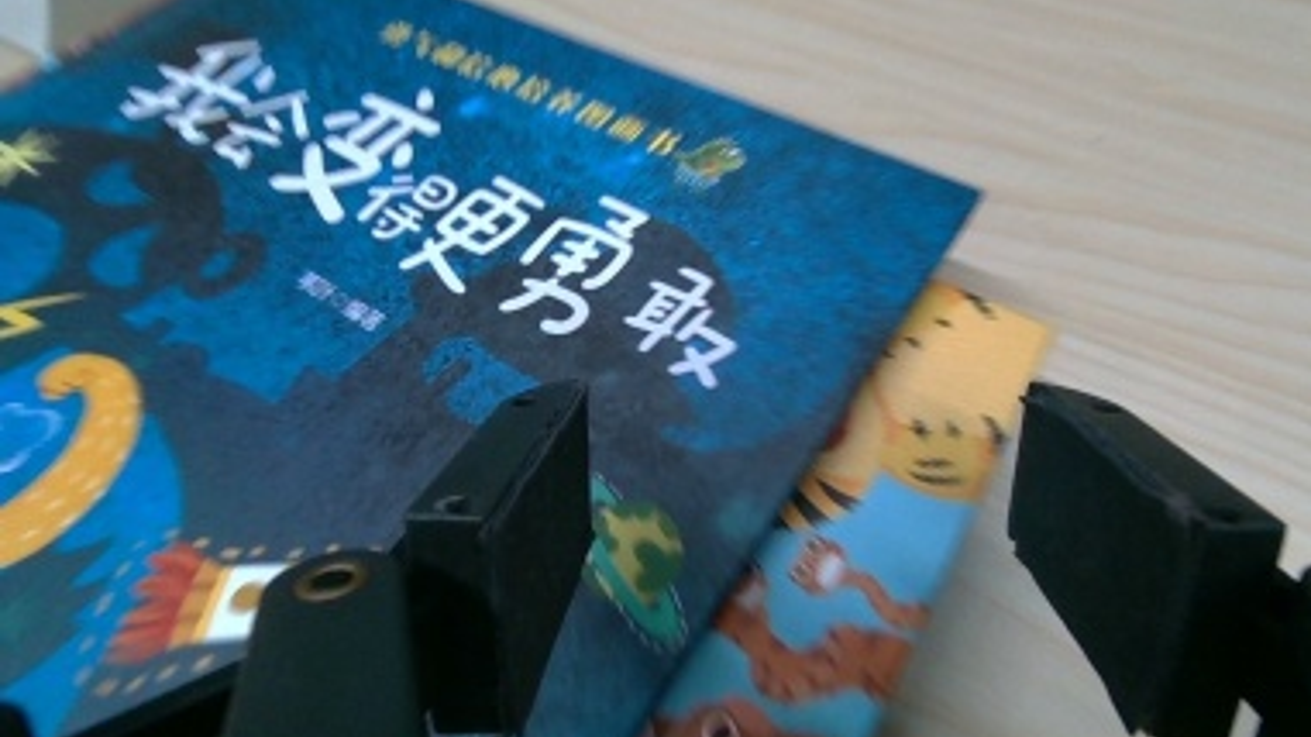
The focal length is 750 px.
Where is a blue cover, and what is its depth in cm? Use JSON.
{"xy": [428, 308], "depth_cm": 13.6}
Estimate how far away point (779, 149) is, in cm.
16.9
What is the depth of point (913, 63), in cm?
23.6
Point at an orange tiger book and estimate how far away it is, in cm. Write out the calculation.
Location: (861, 549)
Endpoints: (784, 527), (929, 605)
Apparent span = sqrt((929 - 784)**2 + (605 - 527)**2) = 165 px
Actual span ~ 2.6 cm
Depth = focal length * actual span / apparent span = 750 * 2.6 / 165 = 11.8 cm
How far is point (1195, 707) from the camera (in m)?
0.068
